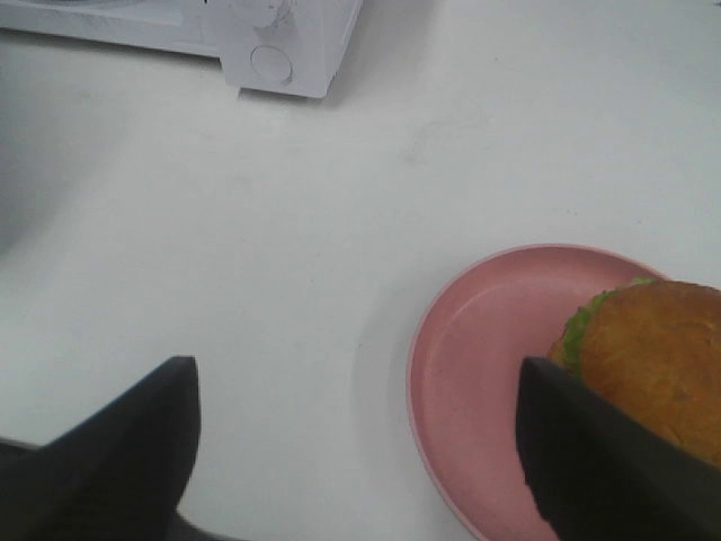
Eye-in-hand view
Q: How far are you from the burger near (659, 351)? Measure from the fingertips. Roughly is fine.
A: 21 cm
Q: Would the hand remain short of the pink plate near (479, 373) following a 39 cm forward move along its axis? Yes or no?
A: no
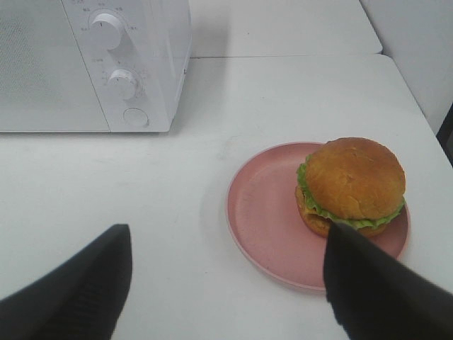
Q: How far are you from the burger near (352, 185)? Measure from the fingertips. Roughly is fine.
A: 26 cm
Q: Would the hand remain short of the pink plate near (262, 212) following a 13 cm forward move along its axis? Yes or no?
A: yes
